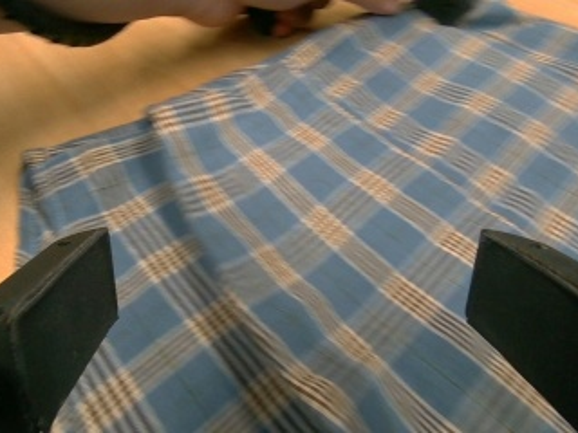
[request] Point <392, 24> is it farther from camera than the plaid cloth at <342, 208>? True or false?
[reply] True
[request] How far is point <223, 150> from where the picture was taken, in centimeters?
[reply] I'd estimate 20.3 centimeters.
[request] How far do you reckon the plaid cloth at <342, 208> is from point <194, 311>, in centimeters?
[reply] Around 8.2 centimeters.
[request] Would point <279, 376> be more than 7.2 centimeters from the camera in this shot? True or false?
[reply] True
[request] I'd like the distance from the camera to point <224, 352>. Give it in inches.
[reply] 5.6 inches from the camera.
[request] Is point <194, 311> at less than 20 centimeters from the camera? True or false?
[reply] True
